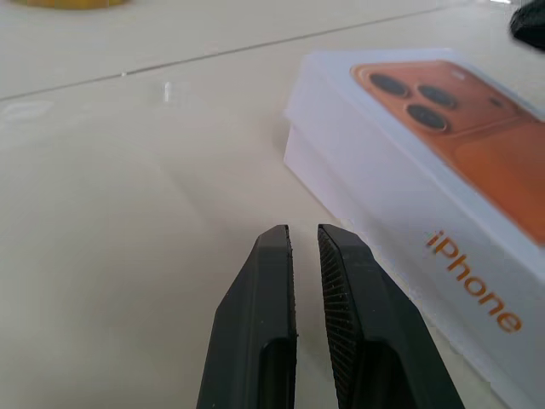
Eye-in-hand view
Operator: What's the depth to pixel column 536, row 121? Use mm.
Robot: 139 millimetres
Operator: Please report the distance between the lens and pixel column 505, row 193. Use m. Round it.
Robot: 0.10 metres
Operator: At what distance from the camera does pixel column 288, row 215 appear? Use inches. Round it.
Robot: 5 inches
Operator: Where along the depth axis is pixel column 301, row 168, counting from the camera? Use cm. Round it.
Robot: 15 centimetres
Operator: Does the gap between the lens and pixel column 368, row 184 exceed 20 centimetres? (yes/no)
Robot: No
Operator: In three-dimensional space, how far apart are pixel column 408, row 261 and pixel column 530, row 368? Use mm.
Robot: 42 millimetres
